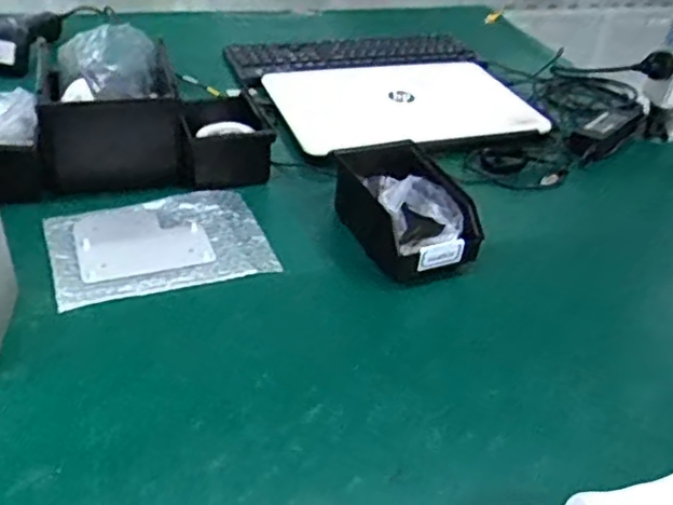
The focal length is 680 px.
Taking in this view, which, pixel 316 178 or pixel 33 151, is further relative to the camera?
pixel 316 178

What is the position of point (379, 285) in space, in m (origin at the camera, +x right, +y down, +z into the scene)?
(0.045, 0.034, 0.714)

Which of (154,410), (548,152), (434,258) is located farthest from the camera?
(548,152)

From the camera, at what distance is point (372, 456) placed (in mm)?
552

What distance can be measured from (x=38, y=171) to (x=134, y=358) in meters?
0.265

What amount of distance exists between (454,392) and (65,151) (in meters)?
0.484

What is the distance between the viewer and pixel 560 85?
118.5 centimetres

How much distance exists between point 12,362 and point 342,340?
0.289 metres

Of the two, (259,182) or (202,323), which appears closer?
(202,323)

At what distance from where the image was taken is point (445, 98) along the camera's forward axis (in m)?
1.064

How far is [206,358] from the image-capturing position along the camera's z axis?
24.05 inches

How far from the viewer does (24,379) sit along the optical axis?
57.3 centimetres

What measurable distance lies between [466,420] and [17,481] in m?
0.356

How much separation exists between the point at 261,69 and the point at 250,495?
29.41 inches

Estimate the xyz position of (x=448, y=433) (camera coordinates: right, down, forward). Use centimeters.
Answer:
(9.4, 15.2, 57.4)

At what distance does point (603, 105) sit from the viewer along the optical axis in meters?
1.140

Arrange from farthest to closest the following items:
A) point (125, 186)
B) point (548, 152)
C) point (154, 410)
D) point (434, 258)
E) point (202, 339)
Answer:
point (548, 152) > point (125, 186) > point (434, 258) > point (202, 339) > point (154, 410)

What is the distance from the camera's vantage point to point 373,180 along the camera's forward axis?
79.1 cm

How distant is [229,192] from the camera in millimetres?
815

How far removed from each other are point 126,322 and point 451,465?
31.9 centimetres

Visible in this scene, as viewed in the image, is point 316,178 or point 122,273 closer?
point 122,273

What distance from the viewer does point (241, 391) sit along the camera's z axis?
588 mm

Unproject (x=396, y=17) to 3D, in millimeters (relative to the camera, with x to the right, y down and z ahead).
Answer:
(121, -472, 1373)
